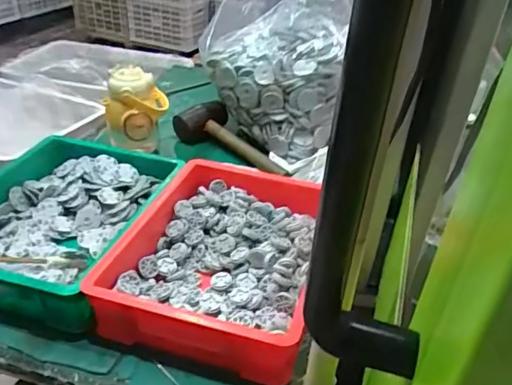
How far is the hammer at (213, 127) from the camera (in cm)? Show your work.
Opposite edges: (175, 132), (288, 172)
True size across the line of sight ≈ 26.0 cm
Size in pixels = √((288 − 175)² + (172 − 132)²) = 120 px
Focal length ≈ 490 px
Depth = focal length × true size ÷ size in pixels = 490 × 26.0 ÷ 120 = 106.2 cm
